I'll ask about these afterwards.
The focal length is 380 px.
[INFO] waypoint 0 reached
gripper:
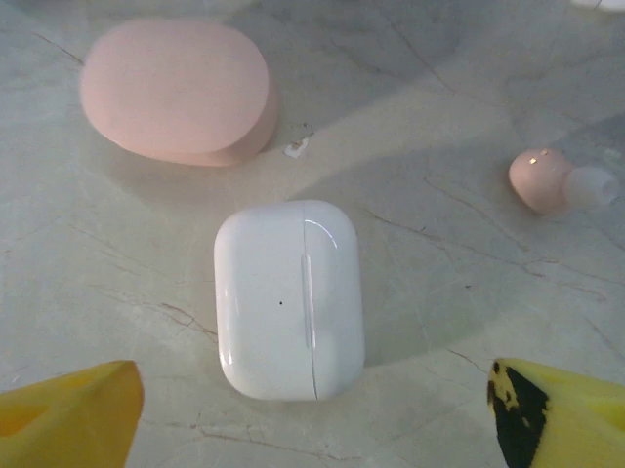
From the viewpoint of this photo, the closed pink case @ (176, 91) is 113 mm away.
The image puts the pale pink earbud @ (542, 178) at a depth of 110 mm.
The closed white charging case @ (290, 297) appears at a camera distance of 108 mm.
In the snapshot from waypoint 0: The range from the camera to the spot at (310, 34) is 134 mm.
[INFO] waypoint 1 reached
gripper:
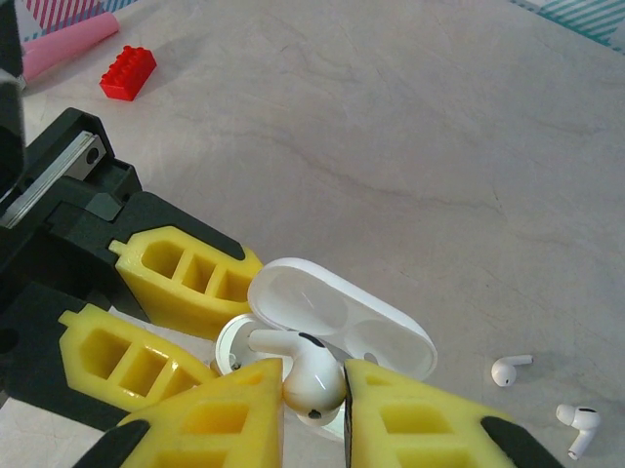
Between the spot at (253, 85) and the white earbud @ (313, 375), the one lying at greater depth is the spot at (253, 85).
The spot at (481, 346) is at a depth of 277 mm.
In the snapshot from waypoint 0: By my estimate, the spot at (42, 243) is 140 mm from the camera.
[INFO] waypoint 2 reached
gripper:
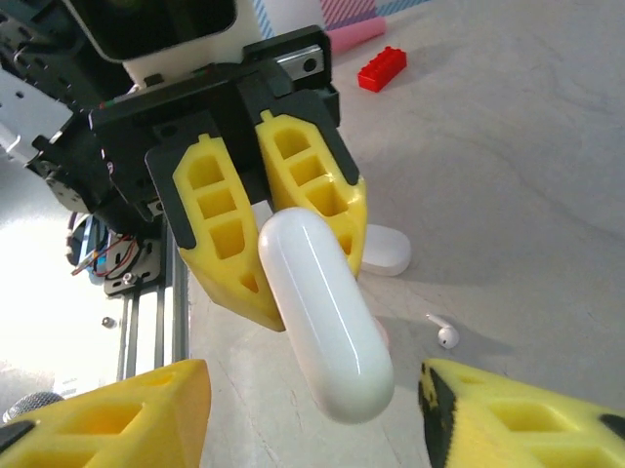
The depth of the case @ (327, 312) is 90 mm.
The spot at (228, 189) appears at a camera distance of 122 mm.
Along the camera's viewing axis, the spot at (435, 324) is 315 mm out.
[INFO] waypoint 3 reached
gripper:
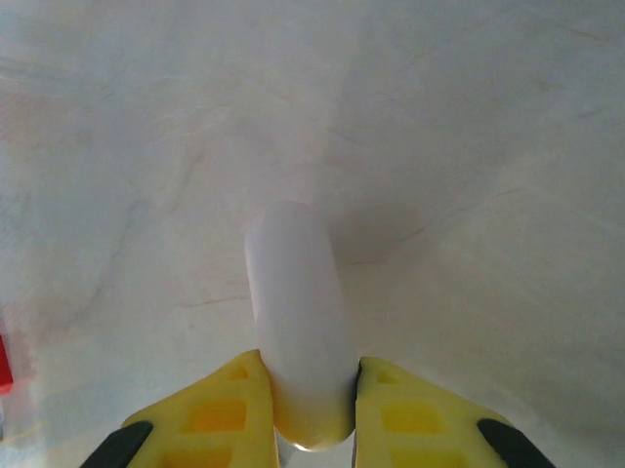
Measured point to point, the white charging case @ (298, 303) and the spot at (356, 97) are 64 mm apart.
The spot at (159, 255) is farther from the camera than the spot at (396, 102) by 90 mm.
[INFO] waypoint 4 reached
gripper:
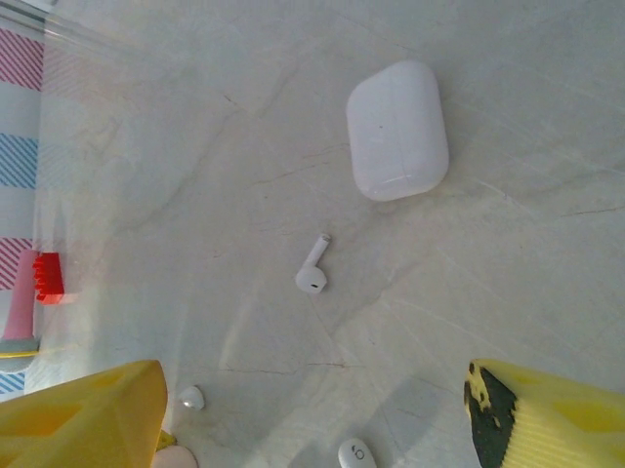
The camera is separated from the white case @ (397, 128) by 162 mm.
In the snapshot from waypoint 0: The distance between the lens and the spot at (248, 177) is 133 mm.
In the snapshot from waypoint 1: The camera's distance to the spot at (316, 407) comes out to 83 mm.
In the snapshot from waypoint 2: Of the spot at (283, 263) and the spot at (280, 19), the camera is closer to the spot at (283, 263).
